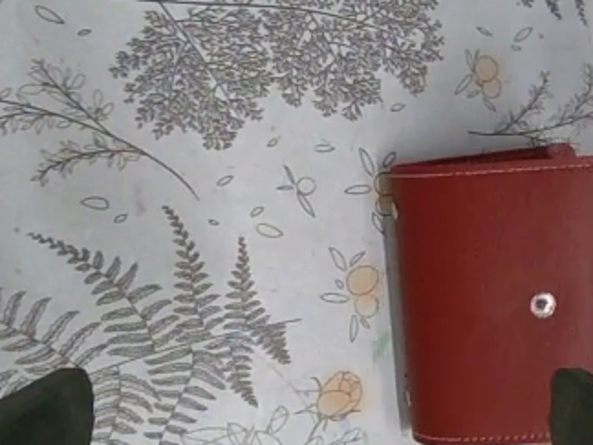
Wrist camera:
what is distance of the spot at pixel (478,160) to the camera
In cm, please.
30.2
Depth of the spot at pixel (116,28) from the viewer? In cm, please.
25.8
Length of the straight line joining the spot at pixel (487,75) and the spot at pixel (116,28)? In cm, please.
13.9
Based on this photo, what's the distance between the spot at pixel (405,347) and the spot at pixel (588,337)? In cm, please.
6.7
